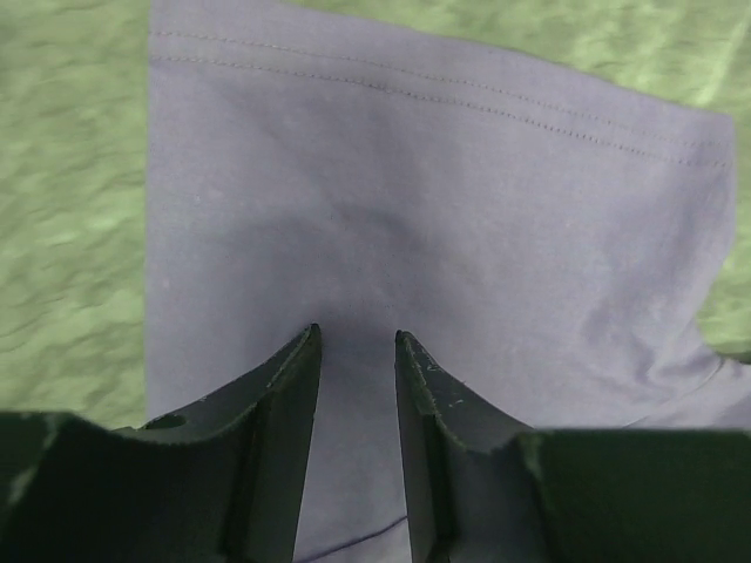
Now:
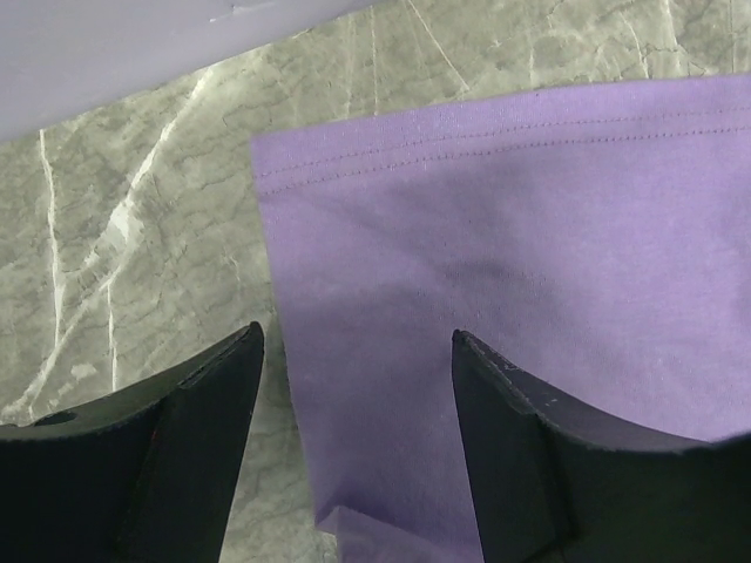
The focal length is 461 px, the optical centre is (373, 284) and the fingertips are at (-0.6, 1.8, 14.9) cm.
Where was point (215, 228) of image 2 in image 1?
[76, 69]
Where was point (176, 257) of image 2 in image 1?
[21, 98]
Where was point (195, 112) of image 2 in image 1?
out of view
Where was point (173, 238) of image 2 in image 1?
[16, 72]
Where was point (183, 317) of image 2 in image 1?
[27, 177]
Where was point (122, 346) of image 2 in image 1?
out of view
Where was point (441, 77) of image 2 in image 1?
out of view
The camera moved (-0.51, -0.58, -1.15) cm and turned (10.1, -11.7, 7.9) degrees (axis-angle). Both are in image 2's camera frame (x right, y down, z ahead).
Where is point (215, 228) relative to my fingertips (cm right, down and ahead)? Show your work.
Same point in image 1: (76, 69)
Lens distortion: small, but the parallax is too slight for a reliable depth
Depth by eye ≈ 16.2 cm
Right of the camera = (x - centre x) × depth / focal length = (215 - 373) × 16.2 / 461 = -5.6 cm
Down from the camera = (y - centre y) × depth / focal length = (228 - 284) × 16.2 / 461 = -2.0 cm
Offset = (right, down, depth) - fingertips = (-5.6, -2.0, 16.2) - (-0.6, 1.8, 14.9) = (-5.0, -3.8, 1.3) cm
Between the fingers? no
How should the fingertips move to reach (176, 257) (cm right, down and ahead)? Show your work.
Same point in image 1: (21, 98)
Lens distortion: too large to triangulate
Depth by eye ≈ 16.3 cm
Right of the camera = (x - centre x) × depth / focal length = (176 - 373) × 16.3 / 461 = -7.0 cm
Down from the camera = (y - centre y) × depth / focal length = (257 - 284) × 16.3 / 461 = -1.0 cm
Offset = (right, down, depth) - fingertips = (-7.0, -1.0, 16.3) - (-0.6, 1.8, 14.9) = (-6.4, -2.8, 1.4) cm
Between the fingers? no
